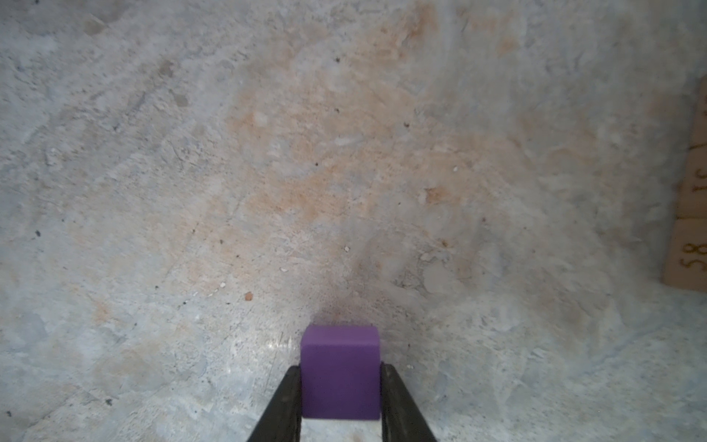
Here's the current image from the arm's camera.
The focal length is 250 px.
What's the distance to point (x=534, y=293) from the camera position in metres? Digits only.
0.102
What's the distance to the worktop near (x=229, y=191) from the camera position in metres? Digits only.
0.106
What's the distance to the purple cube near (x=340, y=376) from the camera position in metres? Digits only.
0.089
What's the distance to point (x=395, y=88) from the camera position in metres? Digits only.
0.100
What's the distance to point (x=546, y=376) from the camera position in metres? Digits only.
0.104
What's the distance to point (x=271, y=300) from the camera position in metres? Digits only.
0.108
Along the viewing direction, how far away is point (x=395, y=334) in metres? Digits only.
0.106
